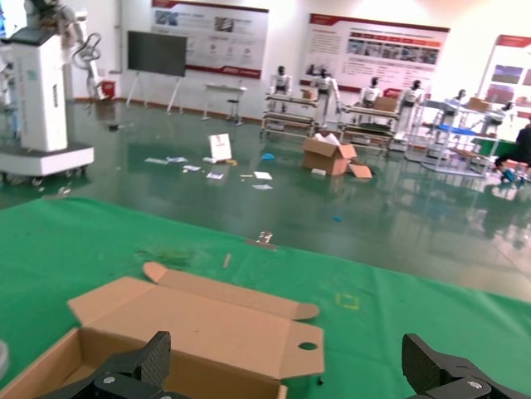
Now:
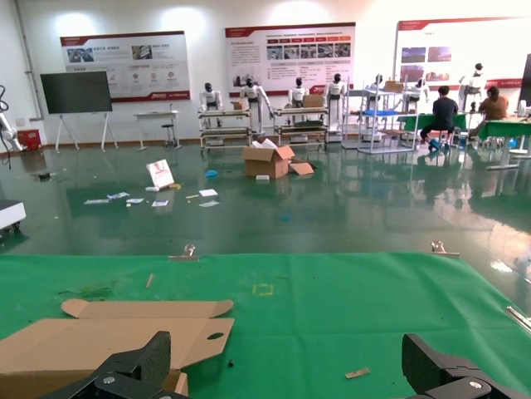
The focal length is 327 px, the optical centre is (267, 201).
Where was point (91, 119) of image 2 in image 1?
[163, 81]
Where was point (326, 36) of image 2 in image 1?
[414, 39]
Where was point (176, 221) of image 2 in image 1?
[227, 197]
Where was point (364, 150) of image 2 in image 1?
[428, 166]
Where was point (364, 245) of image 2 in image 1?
[413, 266]
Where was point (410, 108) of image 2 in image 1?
[489, 131]
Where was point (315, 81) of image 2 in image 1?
[391, 84]
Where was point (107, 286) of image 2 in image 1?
[185, 256]
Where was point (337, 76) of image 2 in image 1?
[416, 82]
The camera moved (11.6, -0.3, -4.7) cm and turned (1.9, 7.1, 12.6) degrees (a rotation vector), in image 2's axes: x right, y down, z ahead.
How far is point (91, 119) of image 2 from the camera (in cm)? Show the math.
Match in image 1: (163, 81)
Lens distortion: small
With the camera's turn undone = (163, 81) rotated by (-1.9, -7.1, -12.6) degrees = (94, 118)
Parallax in x = 94 - 91 = 3 px, too small to triangulate
Depth by eye ≈ 735.1 cm
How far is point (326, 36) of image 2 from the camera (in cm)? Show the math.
Match in image 1: (414, 39)
Lens distortion: small
With the camera's turn undone = (414, 39) rotated by (-1.9, -7.1, -12.6) degrees = (331, 36)
Parallax in x = 331 - 326 = 5 px, too small to triangulate
Depth by eye ≈ 698.6 cm
